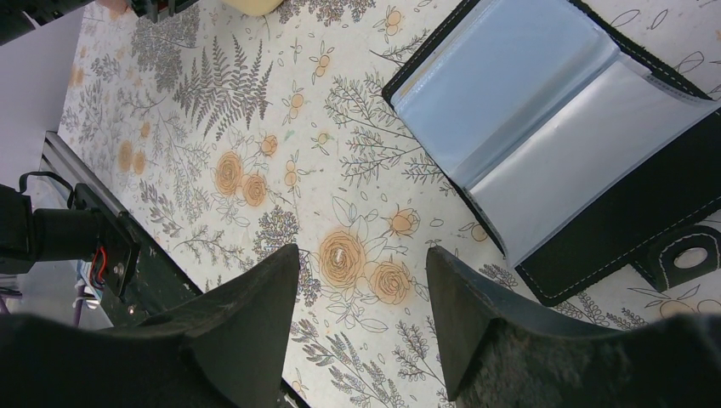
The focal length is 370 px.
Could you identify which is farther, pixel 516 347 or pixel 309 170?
pixel 309 170

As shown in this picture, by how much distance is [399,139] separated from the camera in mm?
232

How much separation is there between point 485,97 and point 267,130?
18.2cm

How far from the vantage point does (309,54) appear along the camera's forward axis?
0.280m

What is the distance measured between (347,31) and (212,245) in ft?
0.715

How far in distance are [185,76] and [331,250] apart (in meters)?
0.262

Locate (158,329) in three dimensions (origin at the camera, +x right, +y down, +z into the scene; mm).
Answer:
(-37, 22, 65)

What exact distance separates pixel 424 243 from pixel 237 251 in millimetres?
176

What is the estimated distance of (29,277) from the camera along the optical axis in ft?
2.058

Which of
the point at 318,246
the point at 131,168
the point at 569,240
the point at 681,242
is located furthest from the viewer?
the point at 131,168

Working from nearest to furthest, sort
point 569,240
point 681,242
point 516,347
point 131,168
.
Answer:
point 516,347, point 681,242, point 569,240, point 131,168

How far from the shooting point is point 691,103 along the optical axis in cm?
13.4

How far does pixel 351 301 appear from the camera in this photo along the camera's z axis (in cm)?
24.6

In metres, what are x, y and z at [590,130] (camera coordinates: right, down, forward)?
(0.099, -0.034, 0.160)

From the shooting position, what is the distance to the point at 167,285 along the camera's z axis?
0.377 meters

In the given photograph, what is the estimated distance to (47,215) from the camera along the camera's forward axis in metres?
0.412

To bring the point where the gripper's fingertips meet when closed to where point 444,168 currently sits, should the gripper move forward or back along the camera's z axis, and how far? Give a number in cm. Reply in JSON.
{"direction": "forward", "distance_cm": 5.0}

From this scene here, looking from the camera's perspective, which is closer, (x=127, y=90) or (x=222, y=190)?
(x=222, y=190)

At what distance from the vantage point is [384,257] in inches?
9.17

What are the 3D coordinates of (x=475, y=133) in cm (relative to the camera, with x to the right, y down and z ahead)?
(5.8, -3.9, 19.1)

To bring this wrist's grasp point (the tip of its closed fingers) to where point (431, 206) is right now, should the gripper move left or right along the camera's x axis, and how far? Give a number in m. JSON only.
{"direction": "right", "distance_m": 0.040}

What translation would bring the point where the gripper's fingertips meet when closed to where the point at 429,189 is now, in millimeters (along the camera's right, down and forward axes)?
(40, -30, 69)

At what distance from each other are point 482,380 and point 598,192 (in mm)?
100

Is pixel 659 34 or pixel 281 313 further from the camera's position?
pixel 659 34

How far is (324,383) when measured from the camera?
25.5 cm

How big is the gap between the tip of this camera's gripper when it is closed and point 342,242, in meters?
0.104

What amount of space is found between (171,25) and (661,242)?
0.474 meters
